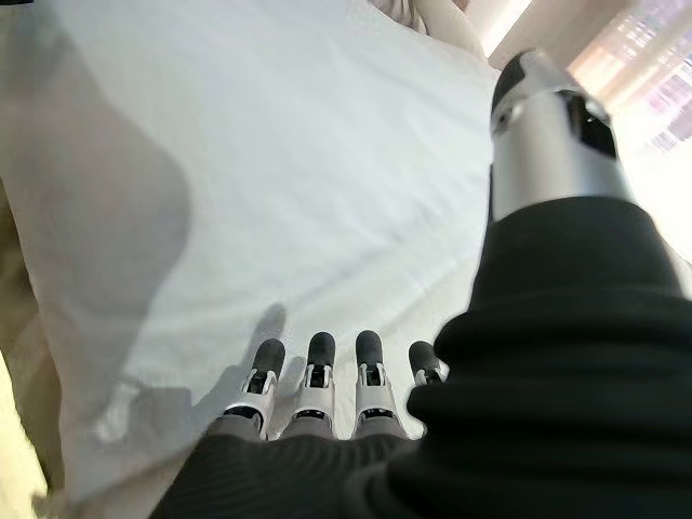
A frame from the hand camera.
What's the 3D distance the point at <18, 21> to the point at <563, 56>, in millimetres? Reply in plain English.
Taking depth into account, the point at <18, 21> and the point at <563, 56> are 2706 millimetres apart.
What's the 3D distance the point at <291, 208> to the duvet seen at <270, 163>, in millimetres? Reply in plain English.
Taking depth into account, the point at <291, 208> and the duvet seen at <270, 163> are 41 millimetres apart.
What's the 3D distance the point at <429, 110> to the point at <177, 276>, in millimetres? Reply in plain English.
Taking depth into account, the point at <429, 110> and the point at <177, 276> are 363 millimetres apart.
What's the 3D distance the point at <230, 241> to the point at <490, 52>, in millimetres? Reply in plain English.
Taking depth into account, the point at <230, 241> and the point at <490, 52> are 2476 millimetres apart.
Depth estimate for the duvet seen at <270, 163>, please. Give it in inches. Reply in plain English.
In this image, the depth of the duvet seen at <270, 163> is roughly 10.3 inches.
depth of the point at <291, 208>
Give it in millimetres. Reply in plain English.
From the lens, the point at <291, 208> is about 255 millimetres away.
